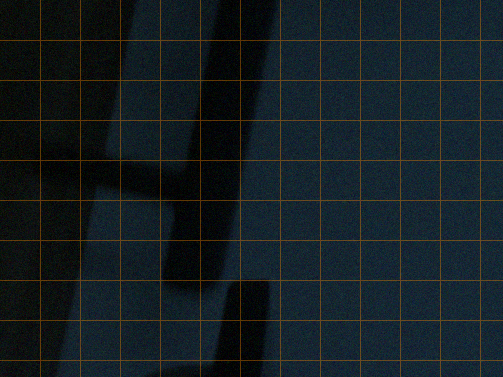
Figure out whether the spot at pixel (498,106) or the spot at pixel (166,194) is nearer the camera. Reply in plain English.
the spot at pixel (166,194)

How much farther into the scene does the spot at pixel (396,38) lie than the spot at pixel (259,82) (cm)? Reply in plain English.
Roughly 5.1 centimeters farther from the camera.

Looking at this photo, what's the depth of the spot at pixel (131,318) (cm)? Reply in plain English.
38.4 centimeters or so.

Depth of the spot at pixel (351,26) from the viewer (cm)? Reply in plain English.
The depth is 37.7 centimeters.

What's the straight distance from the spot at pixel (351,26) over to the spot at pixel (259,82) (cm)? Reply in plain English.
Roughly 6.7 centimeters.

